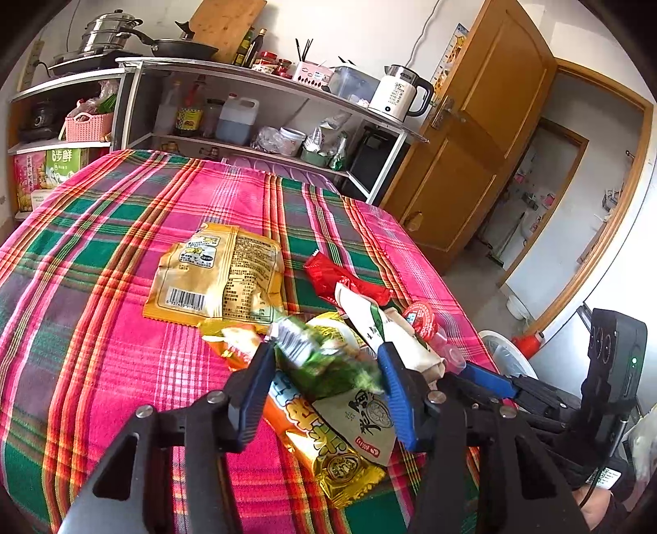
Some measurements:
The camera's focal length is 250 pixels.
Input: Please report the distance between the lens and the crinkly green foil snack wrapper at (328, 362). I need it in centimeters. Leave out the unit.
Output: 12.0
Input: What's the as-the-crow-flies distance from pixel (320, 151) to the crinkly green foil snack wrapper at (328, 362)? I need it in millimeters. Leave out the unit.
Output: 1131
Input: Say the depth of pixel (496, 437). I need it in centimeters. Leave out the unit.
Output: 5.3
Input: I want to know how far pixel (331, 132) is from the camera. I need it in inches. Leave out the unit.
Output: 38.6
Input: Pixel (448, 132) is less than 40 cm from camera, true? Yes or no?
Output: no
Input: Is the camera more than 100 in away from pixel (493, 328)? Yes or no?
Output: no
